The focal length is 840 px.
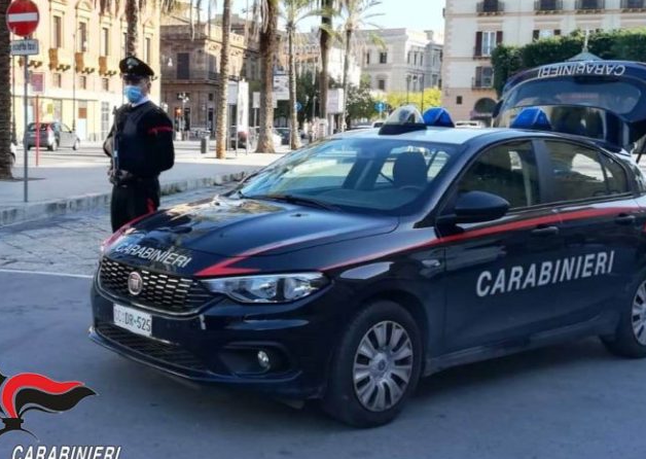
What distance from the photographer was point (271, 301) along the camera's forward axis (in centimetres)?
396

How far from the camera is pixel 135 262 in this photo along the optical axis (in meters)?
4.33

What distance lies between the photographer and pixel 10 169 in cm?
1689

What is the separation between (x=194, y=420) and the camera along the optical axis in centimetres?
427

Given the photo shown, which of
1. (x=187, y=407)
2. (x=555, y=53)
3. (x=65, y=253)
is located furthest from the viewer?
(x=555, y=53)

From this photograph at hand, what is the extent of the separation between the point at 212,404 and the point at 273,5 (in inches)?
1072

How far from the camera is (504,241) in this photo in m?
4.81

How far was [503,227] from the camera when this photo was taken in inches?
190

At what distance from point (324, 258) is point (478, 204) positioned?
3.27ft

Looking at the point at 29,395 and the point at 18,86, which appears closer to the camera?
the point at 29,395

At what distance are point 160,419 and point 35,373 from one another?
1.11 m

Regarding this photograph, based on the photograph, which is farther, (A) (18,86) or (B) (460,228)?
(A) (18,86)

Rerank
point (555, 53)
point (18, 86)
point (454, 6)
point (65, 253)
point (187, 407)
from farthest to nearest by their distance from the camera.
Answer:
point (454, 6), point (555, 53), point (18, 86), point (65, 253), point (187, 407)

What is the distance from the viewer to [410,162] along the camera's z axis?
494 cm

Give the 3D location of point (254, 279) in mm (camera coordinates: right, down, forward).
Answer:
(-320, 234, 3966)

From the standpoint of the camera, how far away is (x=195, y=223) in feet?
14.8

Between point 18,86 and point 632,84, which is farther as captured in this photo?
point 18,86

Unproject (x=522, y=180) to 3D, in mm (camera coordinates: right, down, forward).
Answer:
(1219, -299, 5138)

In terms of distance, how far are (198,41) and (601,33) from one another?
3650cm

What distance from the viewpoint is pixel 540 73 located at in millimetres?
12061

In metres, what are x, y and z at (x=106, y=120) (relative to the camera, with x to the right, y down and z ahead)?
(-14.84, -7.44, 58.07)

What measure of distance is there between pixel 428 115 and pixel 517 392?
220 cm

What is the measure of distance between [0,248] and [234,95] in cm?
2358
